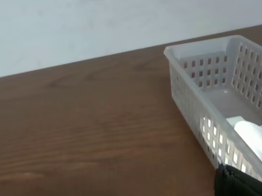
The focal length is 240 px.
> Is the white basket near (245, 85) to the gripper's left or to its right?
right
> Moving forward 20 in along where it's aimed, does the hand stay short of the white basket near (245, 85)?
no
